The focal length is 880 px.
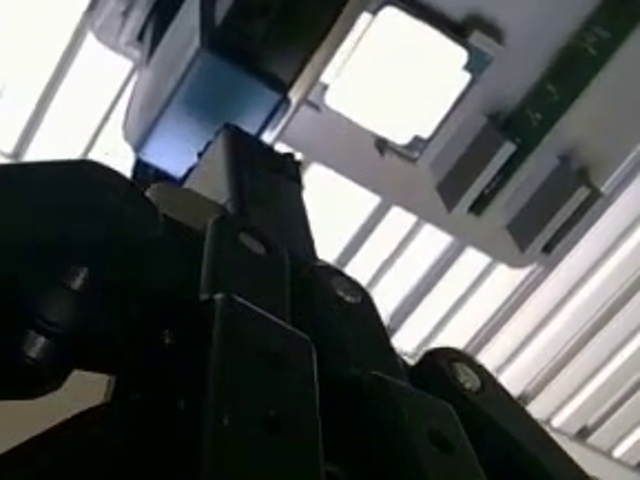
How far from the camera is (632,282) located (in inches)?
15.61

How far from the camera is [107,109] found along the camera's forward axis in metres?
0.33

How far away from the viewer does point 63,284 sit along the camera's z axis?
10.1cm

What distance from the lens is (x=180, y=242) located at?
0.12m

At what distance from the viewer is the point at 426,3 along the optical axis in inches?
12.49

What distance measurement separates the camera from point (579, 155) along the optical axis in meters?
0.36

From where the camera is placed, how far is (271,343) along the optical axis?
0.10 meters

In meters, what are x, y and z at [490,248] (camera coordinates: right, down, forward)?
(0.069, 0.003, 0.372)

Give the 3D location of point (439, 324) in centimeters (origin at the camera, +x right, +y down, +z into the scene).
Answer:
(5.2, 3.7, 40.0)

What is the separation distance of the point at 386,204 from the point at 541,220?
0.197ft

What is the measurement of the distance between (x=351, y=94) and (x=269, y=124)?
151 millimetres

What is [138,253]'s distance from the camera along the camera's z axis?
110mm

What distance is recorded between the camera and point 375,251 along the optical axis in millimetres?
377

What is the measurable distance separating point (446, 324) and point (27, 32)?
217mm

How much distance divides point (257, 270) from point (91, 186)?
2.5 cm

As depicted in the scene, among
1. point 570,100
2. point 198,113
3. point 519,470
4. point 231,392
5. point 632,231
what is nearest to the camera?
point 231,392

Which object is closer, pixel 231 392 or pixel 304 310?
pixel 231 392

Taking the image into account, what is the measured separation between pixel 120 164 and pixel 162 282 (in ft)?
0.80

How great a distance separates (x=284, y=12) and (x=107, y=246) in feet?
0.24

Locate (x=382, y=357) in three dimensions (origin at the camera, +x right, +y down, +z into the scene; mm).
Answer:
(8, 16, 119)

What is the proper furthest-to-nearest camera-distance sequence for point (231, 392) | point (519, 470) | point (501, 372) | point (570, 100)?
point (501, 372) > point (570, 100) > point (519, 470) > point (231, 392)

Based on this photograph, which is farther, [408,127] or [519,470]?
[408,127]

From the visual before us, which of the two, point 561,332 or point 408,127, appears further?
point 561,332
